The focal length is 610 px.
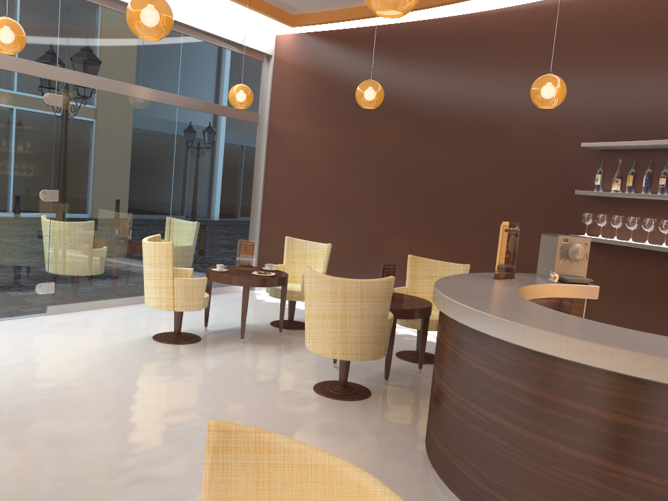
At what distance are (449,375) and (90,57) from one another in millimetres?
5391

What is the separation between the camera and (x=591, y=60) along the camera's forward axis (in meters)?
5.95

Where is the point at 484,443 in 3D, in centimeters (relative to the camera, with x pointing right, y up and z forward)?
(74, -95, 301)

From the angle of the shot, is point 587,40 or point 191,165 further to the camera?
point 191,165

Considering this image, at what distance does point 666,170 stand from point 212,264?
5.72 metres

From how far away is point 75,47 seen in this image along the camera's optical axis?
21.1 ft

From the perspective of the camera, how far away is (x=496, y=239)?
682 centimetres

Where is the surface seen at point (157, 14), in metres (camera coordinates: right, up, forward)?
(-1.11, 1.49, 3.83)

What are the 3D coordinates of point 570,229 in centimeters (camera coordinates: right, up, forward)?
(236, 21, 611)

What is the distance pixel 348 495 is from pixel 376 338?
129 inches

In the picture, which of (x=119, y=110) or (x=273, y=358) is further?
(x=119, y=110)

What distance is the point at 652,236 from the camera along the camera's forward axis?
5337 mm

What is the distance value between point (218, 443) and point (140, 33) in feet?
10.4

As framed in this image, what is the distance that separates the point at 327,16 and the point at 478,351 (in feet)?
20.6

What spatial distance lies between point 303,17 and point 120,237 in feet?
12.8

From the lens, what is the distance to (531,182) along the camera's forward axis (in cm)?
649

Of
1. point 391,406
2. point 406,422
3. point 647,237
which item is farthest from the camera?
point 647,237

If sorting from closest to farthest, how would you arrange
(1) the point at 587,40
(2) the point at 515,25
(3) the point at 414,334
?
(1) the point at 587,40, (2) the point at 515,25, (3) the point at 414,334

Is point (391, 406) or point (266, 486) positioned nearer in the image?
point (266, 486)

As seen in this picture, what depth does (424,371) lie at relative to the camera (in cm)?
579

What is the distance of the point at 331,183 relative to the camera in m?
8.40

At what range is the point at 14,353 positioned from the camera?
516 cm

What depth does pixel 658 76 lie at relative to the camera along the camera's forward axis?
536cm
